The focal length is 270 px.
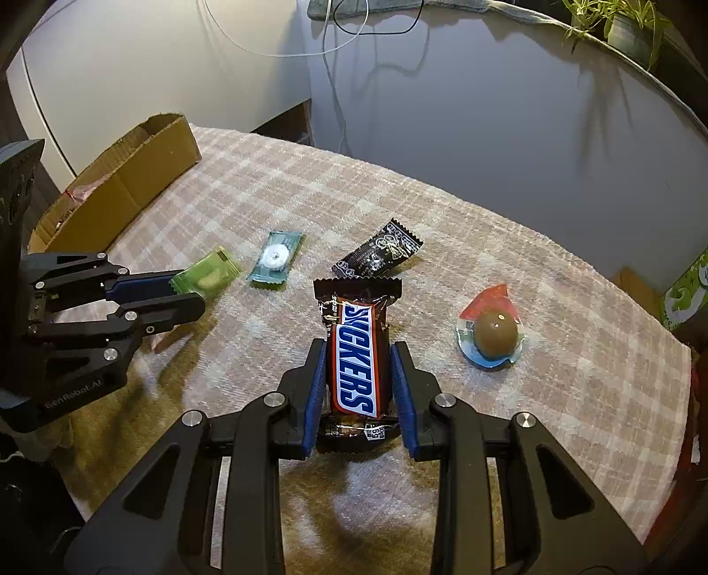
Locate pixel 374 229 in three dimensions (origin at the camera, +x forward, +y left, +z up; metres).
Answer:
(0.186, -0.013, 0.034)

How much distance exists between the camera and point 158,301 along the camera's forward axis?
0.388ft

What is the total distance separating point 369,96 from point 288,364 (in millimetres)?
675

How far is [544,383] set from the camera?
11.9 cm

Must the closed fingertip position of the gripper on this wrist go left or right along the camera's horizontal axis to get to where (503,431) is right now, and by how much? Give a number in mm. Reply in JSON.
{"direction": "right", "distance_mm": 45}

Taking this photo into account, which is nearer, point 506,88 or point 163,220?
point 163,220

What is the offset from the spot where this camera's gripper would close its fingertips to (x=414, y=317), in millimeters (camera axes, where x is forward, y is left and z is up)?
(20, -32, 15)

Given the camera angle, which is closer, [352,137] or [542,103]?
[542,103]

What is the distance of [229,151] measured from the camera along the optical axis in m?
0.269

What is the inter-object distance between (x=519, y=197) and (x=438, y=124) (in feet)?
0.837

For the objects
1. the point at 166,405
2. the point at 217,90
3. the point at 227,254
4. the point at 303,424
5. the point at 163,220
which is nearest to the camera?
the point at 303,424

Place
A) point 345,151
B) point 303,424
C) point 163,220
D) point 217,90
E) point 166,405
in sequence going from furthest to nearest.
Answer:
point 345,151 > point 217,90 > point 163,220 > point 166,405 > point 303,424

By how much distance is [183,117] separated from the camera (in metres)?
0.220

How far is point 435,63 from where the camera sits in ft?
1.380

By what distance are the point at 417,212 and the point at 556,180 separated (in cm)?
49.6

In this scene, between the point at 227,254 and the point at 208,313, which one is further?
the point at 227,254

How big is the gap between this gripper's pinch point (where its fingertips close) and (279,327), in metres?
0.050

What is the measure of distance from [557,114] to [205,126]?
2.395 ft

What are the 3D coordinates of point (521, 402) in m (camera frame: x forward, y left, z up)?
(0.116, -0.089, -0.066)

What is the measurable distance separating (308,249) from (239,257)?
0.167 feet

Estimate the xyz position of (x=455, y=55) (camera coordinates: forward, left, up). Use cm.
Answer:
(38.2, -20.0, 44.9)

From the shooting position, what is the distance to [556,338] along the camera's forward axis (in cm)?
13.1

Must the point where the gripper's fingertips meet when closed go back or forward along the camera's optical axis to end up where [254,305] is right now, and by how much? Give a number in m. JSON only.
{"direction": "forward", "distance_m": 0.031}

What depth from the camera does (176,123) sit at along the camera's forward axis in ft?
0.700

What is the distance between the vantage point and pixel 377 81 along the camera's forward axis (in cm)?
53.0

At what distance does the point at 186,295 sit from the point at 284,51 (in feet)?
2.276

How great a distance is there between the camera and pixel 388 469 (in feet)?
0.347
